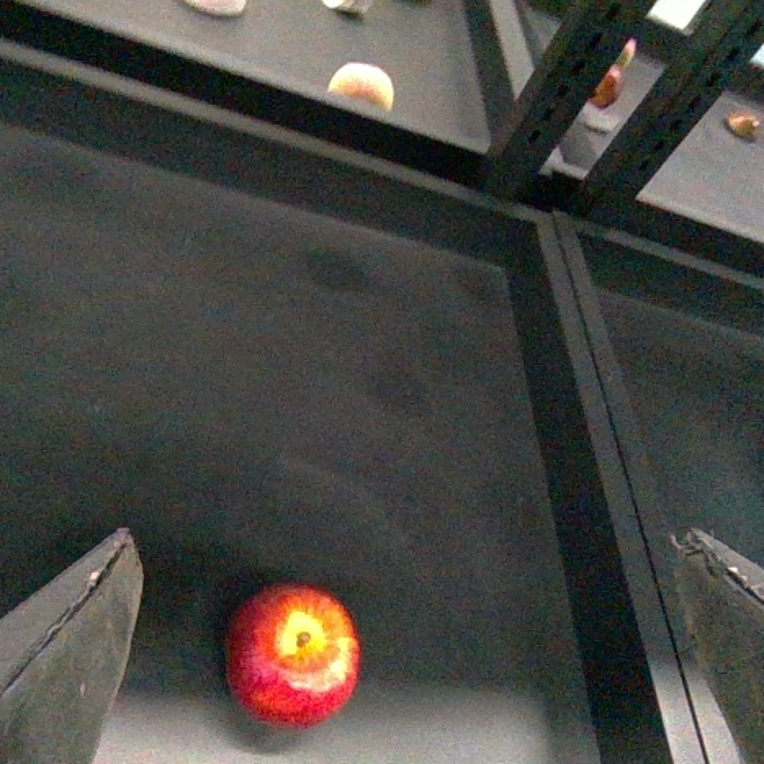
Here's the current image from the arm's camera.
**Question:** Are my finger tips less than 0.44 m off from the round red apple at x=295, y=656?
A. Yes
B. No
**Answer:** A

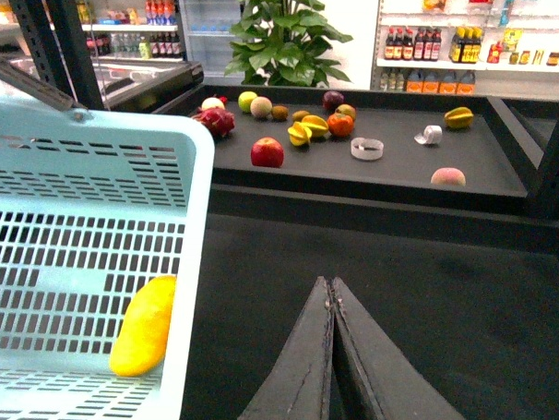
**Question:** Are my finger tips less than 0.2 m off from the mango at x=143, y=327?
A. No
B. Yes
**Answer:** A

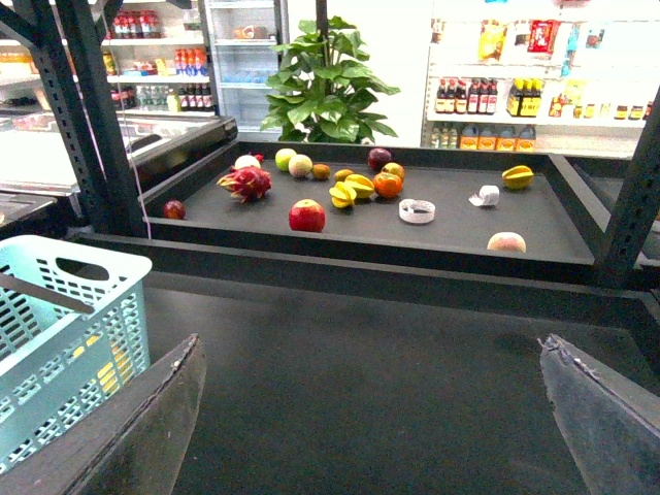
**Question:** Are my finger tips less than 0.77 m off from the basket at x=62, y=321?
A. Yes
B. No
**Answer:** A

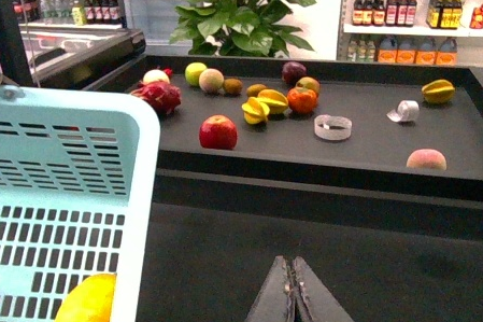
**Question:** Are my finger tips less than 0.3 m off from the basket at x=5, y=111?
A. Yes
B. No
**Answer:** B

